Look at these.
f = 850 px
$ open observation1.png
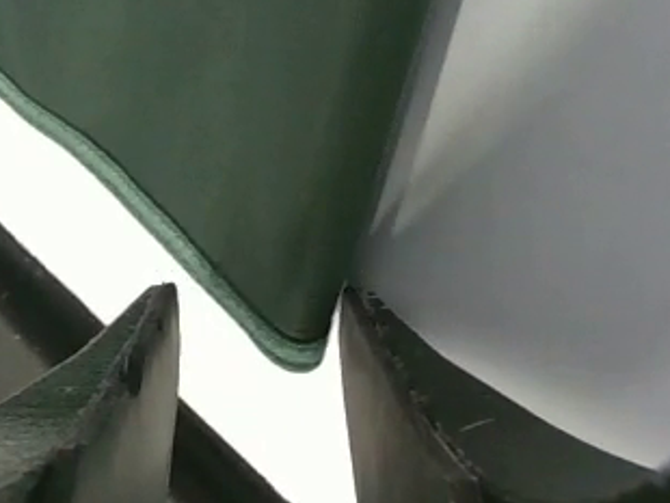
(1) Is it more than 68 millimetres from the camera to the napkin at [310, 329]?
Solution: yes
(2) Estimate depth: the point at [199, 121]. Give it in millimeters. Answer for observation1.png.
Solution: ~153 millimetres
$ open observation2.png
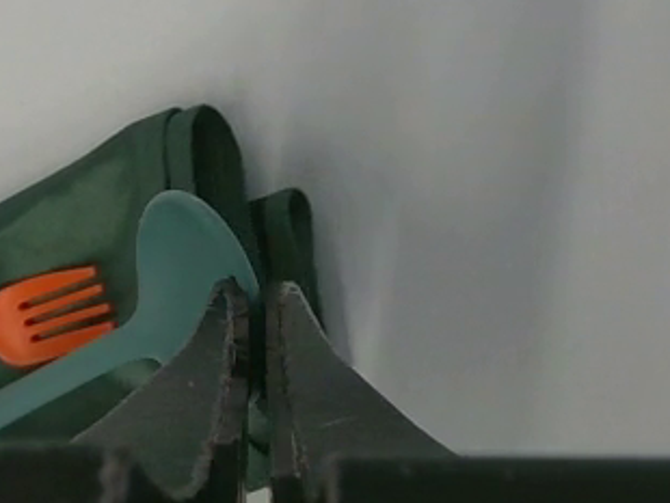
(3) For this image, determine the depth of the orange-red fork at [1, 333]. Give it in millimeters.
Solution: ~225 millimetres
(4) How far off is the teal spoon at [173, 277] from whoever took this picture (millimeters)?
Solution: ~165 millimetres
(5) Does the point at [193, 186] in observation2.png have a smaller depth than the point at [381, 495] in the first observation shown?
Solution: no
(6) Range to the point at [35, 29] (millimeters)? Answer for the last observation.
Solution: ~254 millimetres
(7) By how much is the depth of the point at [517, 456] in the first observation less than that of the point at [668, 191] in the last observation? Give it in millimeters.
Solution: 107 millimetres
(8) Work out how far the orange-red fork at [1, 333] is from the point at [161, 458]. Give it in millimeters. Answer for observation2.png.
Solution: ~166 millimetres
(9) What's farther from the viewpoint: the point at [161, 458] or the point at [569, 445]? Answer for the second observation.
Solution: the point at [569, 445]
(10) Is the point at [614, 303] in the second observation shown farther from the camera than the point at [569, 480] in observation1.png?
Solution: yes
